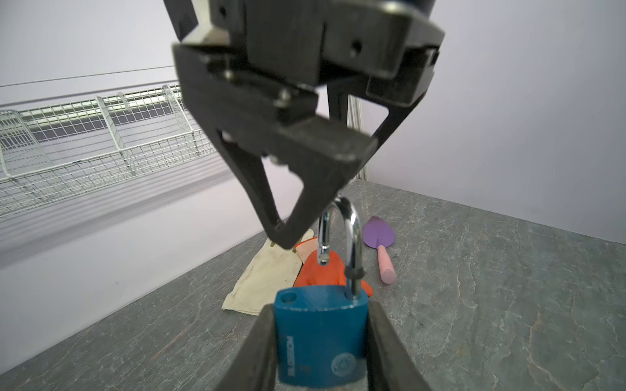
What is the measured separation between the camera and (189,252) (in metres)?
0.580

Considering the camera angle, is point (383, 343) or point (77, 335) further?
point (77, 335)

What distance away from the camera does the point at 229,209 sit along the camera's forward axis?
62.8cm

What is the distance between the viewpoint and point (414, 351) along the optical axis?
297 millimetres

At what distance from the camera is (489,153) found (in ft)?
1.711

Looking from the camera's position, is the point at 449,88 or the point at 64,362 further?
the point at 449,88

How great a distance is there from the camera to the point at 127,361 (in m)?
0.371

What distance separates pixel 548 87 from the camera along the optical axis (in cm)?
41.9

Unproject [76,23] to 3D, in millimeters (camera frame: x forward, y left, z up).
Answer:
(390, 429, 281)

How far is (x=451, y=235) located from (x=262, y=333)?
50.8cm

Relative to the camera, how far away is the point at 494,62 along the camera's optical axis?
468 millimetres

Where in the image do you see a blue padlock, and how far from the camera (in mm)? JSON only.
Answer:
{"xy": [320, 335], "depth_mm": 78}

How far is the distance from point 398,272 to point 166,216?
0.549m

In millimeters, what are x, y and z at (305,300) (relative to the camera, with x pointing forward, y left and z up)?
(85, 4, -39)

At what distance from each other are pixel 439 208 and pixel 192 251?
66.1 cm

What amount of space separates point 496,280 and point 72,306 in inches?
32.51

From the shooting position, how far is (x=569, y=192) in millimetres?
436
